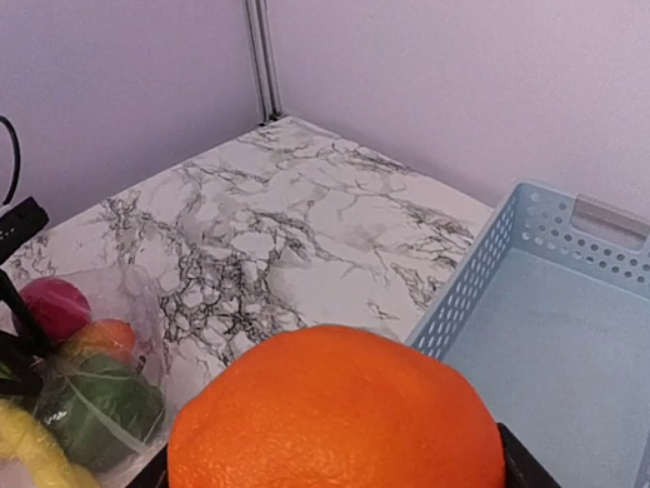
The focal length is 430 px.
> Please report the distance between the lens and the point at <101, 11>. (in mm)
530 mm
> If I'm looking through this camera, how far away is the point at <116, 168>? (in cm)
66.8 cm
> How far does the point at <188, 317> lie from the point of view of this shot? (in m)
0.408 m
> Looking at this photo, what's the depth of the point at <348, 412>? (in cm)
6.8 cm
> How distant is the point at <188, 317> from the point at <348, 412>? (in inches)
14.6 in
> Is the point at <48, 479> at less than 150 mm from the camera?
nope
